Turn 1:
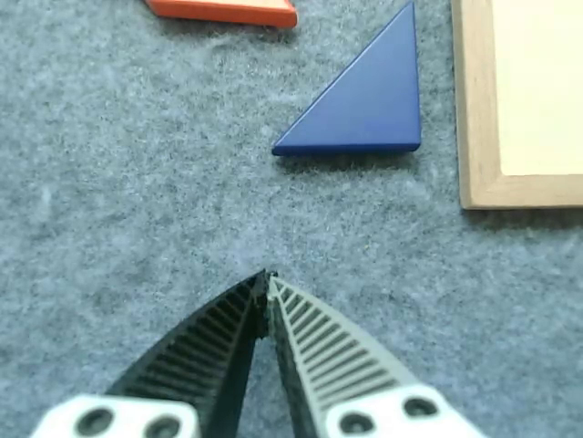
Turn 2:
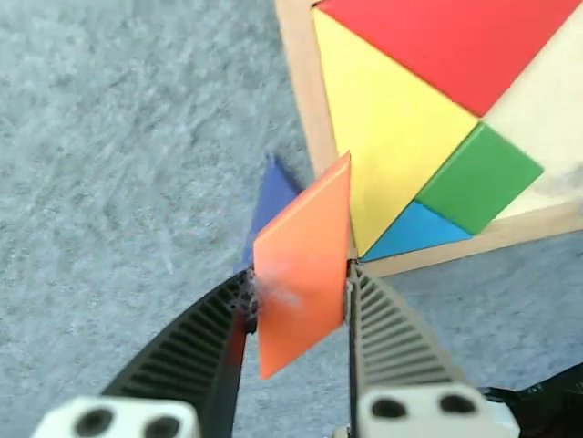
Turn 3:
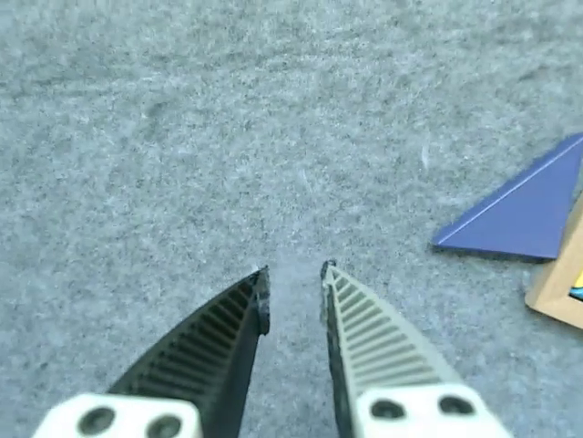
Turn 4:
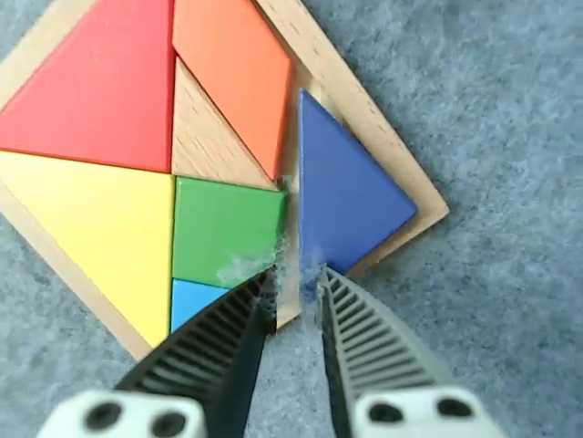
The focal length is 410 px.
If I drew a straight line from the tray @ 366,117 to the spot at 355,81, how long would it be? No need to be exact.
Roughly 10 millimetres.
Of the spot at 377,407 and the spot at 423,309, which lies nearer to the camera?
The spot at 377,407.
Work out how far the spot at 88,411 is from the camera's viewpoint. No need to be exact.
Roughly 72 millimetres.
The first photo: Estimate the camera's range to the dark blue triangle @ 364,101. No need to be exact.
Roughly 129 millimetres.
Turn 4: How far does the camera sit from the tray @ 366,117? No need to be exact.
Roughly 119 millimetres.
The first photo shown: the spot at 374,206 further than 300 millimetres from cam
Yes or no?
No.
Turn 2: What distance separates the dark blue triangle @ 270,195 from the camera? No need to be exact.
Roughly 154 millimetres.
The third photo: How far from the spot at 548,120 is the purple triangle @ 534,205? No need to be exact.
Roughly 33 millimetres.
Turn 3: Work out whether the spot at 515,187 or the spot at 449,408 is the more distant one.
The spot at 515,187.
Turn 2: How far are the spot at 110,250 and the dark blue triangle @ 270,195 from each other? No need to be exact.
Roughly 75 millimetres.
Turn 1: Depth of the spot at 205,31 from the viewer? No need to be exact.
Roughly 145 millimetres.
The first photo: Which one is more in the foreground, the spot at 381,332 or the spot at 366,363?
The spot at 366,363.
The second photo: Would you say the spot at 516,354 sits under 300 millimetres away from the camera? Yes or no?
Yes.
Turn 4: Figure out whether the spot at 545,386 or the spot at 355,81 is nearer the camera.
The spot at 355,81.
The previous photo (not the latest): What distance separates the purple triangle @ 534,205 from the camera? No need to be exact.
Roughly 153 millimetres.
